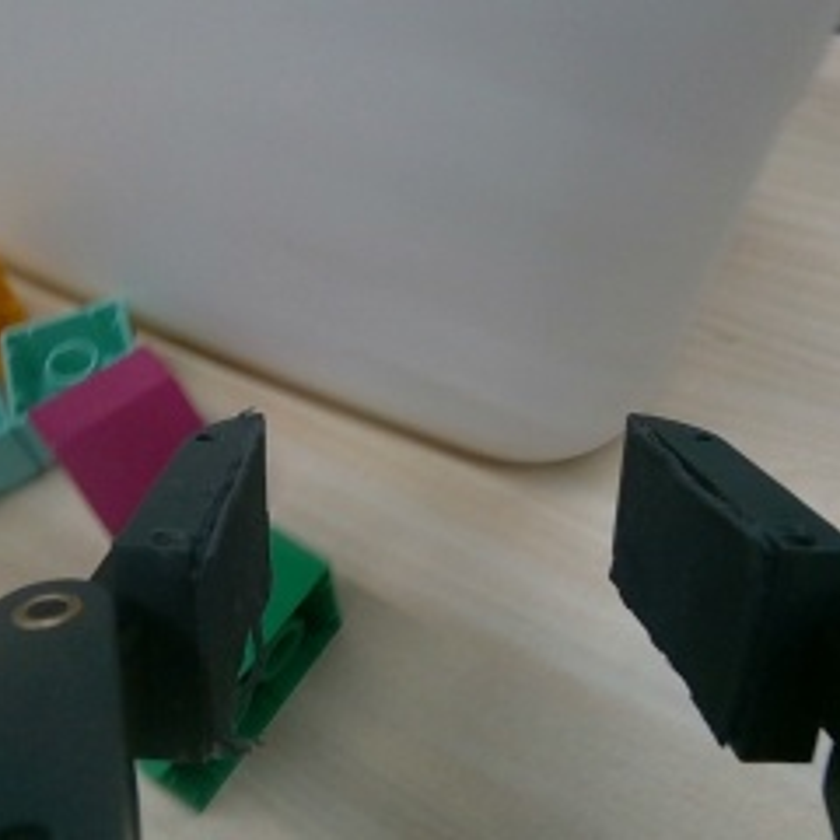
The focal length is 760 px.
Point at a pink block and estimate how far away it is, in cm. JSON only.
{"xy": [124, 418], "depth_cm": 16.7}
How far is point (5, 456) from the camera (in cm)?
18.0
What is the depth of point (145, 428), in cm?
16.9
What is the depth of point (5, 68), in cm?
15.4
